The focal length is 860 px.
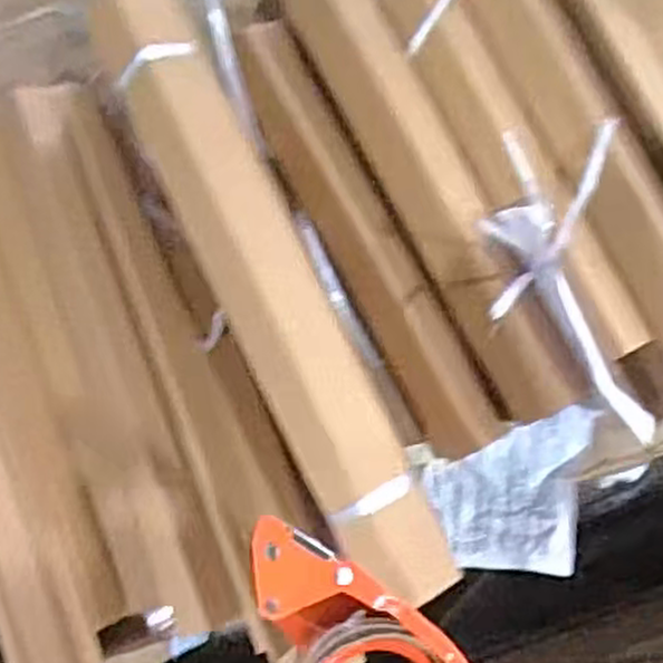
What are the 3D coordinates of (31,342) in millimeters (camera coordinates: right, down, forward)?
(-291, 10, 826)

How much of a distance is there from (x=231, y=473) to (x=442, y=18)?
438 mm

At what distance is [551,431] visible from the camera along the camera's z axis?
79.3 cm

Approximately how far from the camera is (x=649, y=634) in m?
1.029

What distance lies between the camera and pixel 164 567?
2.590ft

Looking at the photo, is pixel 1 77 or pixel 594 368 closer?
pixel 594 368

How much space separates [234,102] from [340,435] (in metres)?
0.312

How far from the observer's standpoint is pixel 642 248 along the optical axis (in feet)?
2.409

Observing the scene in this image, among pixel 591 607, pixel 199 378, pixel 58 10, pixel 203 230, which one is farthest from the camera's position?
pixel 591 607

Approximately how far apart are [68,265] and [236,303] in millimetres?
240

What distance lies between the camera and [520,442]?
2.621ft

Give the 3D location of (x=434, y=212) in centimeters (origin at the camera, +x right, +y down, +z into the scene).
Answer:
(9.0, -10.4, 76.2)

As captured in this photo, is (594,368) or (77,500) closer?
(594,368)

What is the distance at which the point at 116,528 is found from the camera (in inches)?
31.32

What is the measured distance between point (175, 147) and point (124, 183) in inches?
4.64

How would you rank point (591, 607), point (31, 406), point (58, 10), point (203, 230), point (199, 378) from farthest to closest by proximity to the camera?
point (591, 607) > point (58, 10) > point (31, 406) > point (199, 378) > point (203, 230)

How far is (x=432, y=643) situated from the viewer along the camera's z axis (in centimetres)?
36.2

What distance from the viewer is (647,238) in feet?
2.390

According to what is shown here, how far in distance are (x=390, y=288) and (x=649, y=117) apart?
0.256 m

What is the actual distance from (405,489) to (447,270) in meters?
0.221

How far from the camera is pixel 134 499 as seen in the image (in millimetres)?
761

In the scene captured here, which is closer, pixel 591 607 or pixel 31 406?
pixel 31 406

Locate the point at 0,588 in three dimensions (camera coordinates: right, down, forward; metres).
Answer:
(-0.306, 0.238, 0.775)
